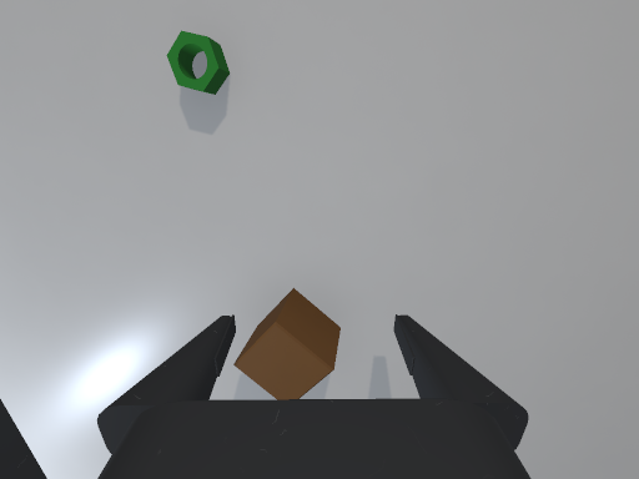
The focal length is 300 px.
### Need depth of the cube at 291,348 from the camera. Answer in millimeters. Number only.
166

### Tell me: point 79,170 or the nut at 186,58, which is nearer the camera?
nut at 186,58

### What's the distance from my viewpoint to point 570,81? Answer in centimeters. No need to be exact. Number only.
14

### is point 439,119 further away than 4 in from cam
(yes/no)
yes

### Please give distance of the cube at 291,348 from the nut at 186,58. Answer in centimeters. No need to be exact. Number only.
17

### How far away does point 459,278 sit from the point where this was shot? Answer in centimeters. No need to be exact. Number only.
18

